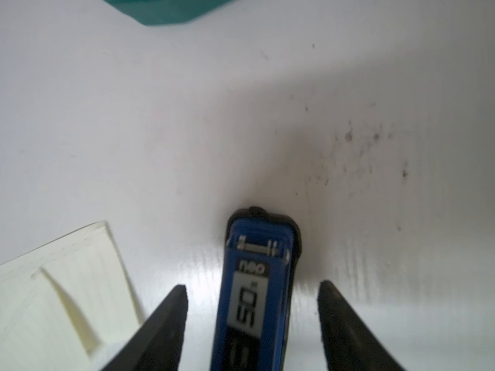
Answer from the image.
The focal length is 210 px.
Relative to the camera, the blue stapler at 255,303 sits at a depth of 4in.
